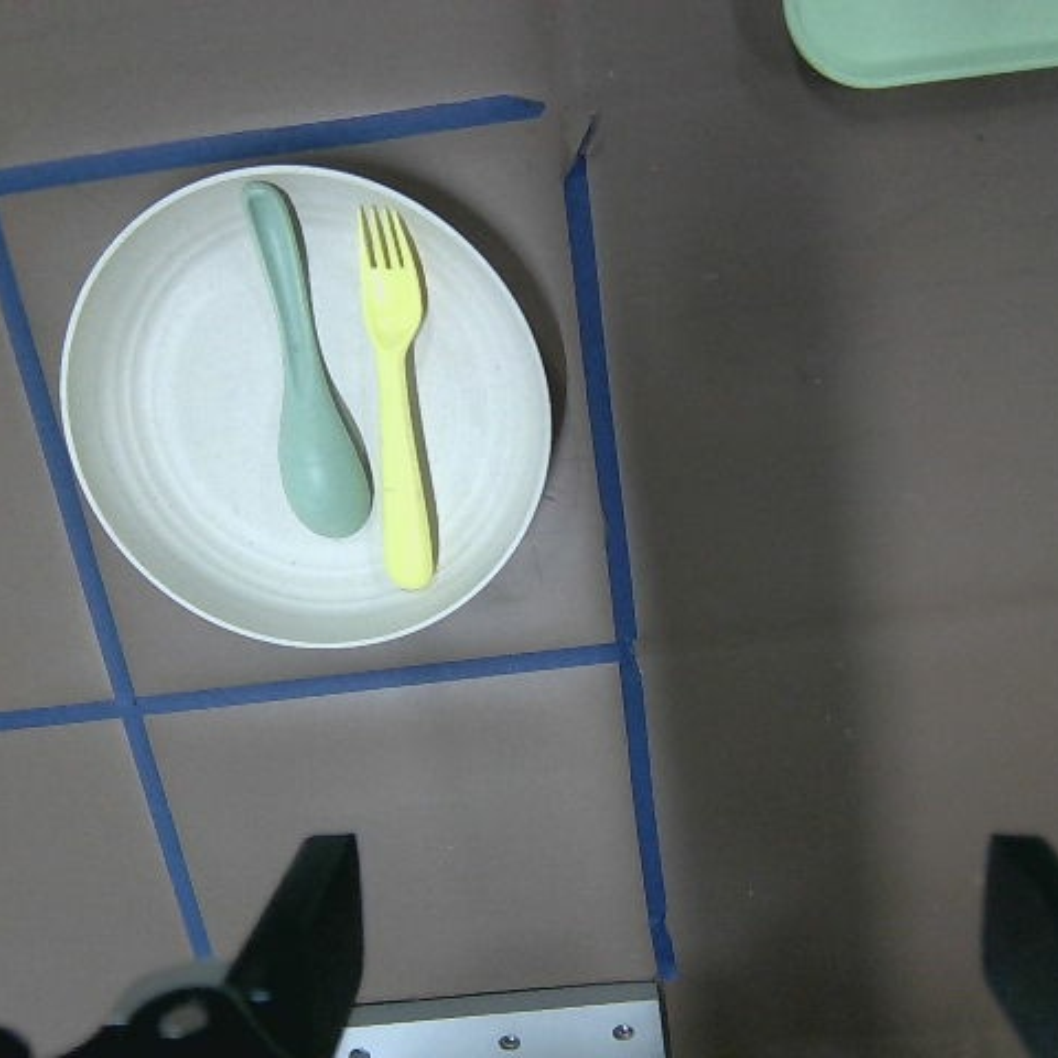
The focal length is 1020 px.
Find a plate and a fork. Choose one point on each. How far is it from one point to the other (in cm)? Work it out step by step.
Plate: pixel (170, 362), depth ≈ 43.5 cm
Fork: pixel (391, 281), depth ≈ 41.8 cm
Gap across the image ≈ 10.2 cm
Depth gap = 43.5 − 41.8 = 1.7 cm
Straight-line distance = √(gap across the image² + depth gap²) = √(10.2² + 1.7²) = 10.3 cm
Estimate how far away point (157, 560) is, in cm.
45.2
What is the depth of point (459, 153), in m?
0.409
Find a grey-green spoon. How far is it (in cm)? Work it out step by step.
Pixel: (318, 450)
Opposite edges: (242, 188), (341, 536)
Apparent size = √((341 − 242)² + (536 − 188)²) = 362 px
True size ≈ 15.1 cm
Depth = focal length × true size / apparent size = 1020 × 15.1 / 362 = 42.5 cm
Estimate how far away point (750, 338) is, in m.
0.431
